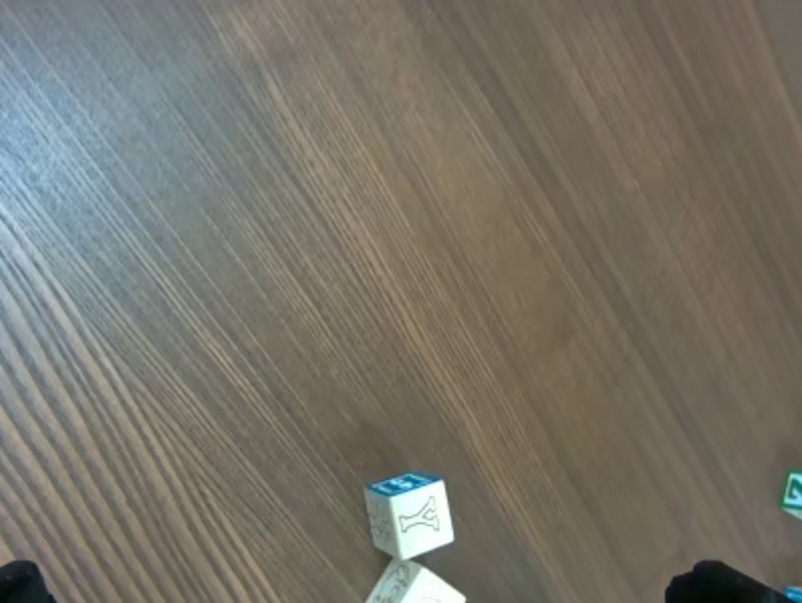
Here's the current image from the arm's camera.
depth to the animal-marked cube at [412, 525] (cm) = 29.8
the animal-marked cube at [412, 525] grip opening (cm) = 3.7
